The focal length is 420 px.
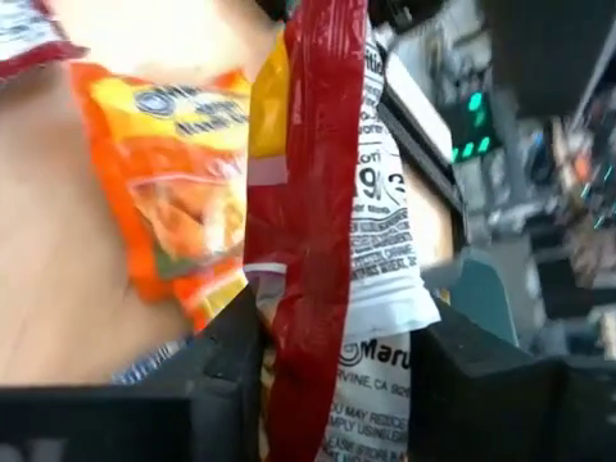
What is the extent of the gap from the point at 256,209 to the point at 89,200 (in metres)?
0.152

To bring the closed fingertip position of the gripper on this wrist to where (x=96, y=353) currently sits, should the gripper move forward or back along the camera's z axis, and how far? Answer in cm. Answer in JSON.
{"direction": "forward", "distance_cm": 7.8}

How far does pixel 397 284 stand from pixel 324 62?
0.041m

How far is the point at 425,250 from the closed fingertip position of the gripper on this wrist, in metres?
0.456

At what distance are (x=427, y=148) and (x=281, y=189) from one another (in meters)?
0.564

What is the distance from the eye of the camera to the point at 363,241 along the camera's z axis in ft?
0.242

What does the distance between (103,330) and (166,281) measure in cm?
3.8

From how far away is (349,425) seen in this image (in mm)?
76

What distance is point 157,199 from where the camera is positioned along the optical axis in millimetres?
204

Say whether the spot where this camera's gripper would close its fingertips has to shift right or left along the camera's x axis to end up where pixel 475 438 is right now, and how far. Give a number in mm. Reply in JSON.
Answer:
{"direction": "right", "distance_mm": 21}

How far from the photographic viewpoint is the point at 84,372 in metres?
0.181

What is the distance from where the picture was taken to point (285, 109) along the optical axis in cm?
8.0

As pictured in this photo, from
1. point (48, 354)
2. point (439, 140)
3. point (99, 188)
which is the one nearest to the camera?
point (48, 354)

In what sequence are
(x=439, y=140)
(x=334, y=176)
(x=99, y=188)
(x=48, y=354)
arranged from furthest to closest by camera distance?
(x=439, y=140) → (x=99, y=188) → (x=48, y=354) → (x=334, y=176)

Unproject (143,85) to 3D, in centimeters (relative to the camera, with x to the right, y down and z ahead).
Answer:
(-8.6, -7.6, 20.9)

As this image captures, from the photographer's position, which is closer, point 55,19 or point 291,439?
point 291,439

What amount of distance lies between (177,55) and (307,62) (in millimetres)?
231

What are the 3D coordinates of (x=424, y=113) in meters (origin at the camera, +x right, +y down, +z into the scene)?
(0.177, -0.180, 0.654)

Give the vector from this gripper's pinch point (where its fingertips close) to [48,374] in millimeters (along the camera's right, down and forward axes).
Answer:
(-113, 43, 59)

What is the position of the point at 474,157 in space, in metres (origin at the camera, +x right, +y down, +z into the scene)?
(1.225, -0.548, 3.188)

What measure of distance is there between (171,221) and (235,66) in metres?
0.164

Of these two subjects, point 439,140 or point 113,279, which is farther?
point 439,140

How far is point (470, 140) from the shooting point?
3.183m

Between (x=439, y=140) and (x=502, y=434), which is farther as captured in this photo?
(x=439, y=140)

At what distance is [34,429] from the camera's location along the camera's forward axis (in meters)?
0.034

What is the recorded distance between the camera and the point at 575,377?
0.133 ft

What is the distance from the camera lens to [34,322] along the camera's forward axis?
0.169 m
